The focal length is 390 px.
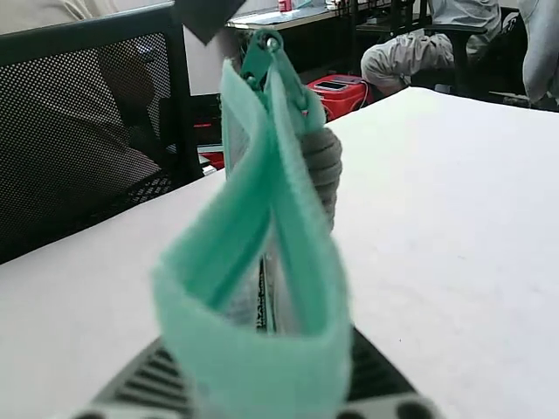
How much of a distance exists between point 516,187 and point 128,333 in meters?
0.409

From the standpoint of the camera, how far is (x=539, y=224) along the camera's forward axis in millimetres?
372

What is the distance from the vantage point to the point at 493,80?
1527 millimetres

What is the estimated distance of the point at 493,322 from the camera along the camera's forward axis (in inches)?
11.40

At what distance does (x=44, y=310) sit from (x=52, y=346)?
50 mm

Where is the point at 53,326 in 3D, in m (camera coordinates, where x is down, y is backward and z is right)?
(0.091, -0.320, -0.182)

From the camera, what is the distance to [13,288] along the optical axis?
1.225 feet

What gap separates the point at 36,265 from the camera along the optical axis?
0.395 m

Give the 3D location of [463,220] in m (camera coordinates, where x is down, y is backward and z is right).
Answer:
(0.007, -0.394, 0.184)

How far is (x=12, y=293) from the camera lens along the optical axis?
366mm

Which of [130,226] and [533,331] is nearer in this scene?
[533,331]

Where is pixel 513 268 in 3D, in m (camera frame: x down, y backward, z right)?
(0.046, -0.332, 0.197)

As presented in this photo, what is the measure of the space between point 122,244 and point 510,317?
1.127 ft

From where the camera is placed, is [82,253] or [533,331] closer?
[533,331]

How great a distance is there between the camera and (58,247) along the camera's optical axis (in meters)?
0.415

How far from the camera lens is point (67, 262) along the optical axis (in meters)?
0.389

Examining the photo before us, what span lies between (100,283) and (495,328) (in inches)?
12.67

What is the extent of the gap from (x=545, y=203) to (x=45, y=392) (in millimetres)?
464

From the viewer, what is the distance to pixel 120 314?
31.4 cm

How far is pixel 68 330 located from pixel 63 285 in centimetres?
6.3

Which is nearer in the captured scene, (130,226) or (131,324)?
(131,324)
